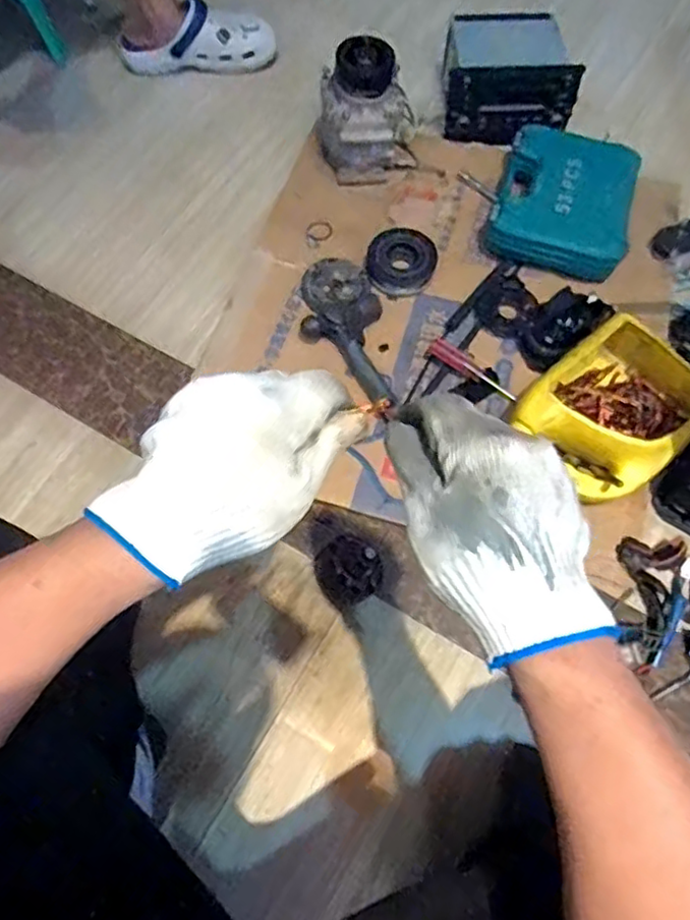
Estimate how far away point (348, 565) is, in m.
0.734
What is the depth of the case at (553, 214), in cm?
100.8
